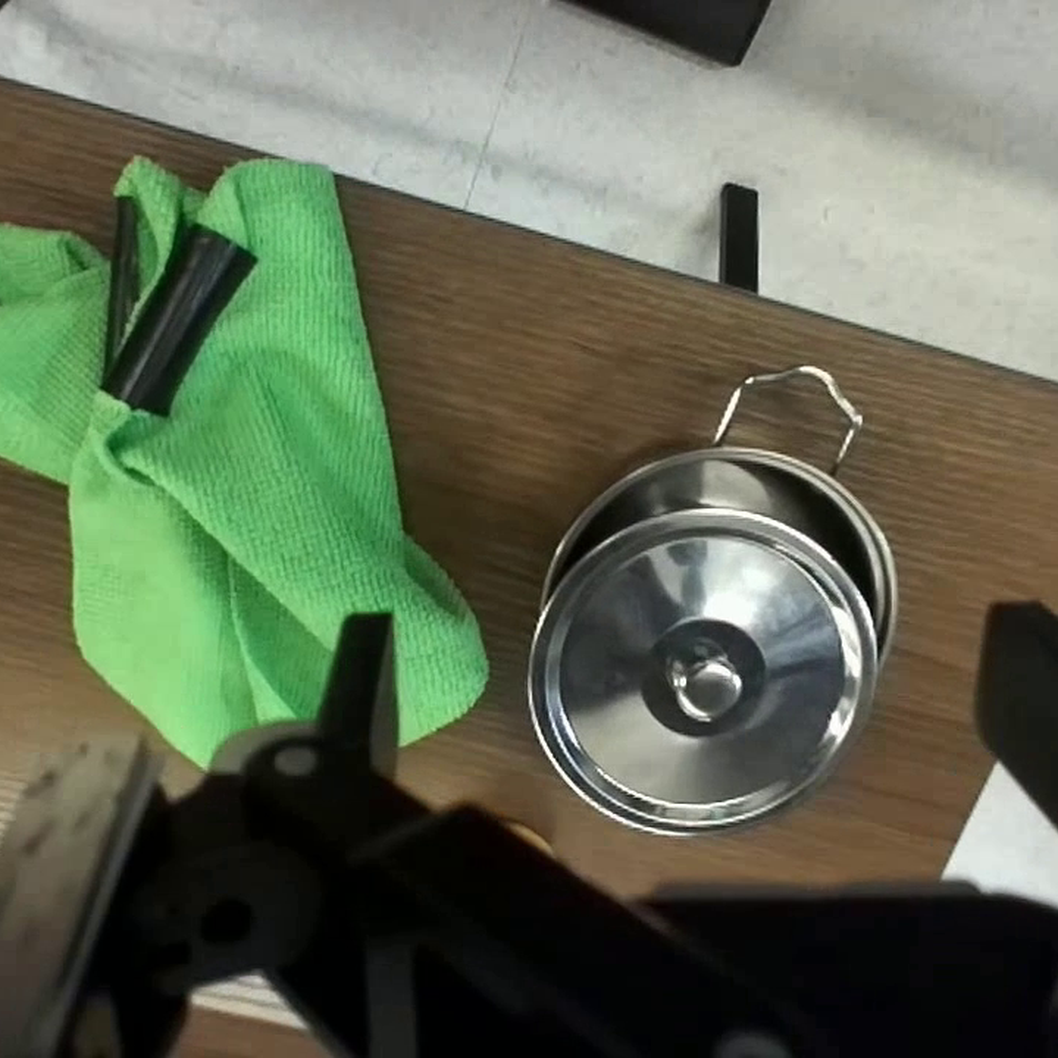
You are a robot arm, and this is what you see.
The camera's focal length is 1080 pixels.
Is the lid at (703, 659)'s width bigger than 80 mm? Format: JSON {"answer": true}
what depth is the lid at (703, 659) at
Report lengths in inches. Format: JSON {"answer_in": 11.9}
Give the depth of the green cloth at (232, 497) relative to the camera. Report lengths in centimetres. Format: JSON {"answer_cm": 27.7}
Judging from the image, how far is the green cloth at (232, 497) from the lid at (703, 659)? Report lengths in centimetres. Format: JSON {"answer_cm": 13.5}
